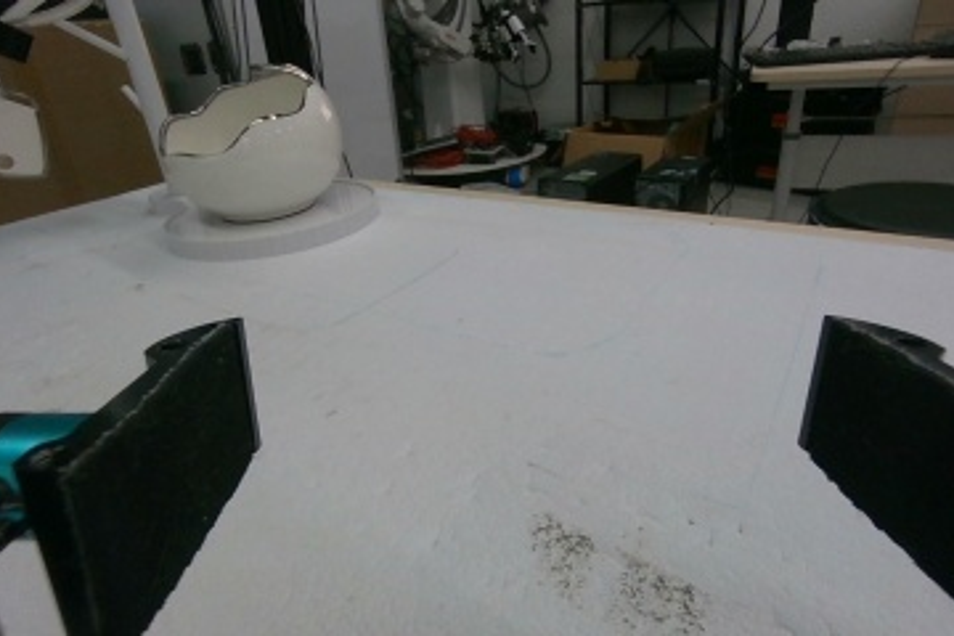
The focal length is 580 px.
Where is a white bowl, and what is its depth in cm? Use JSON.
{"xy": [250, 152], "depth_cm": 38.7}
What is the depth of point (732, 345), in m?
0.25
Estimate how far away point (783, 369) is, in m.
0.23
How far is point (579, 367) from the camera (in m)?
0.24
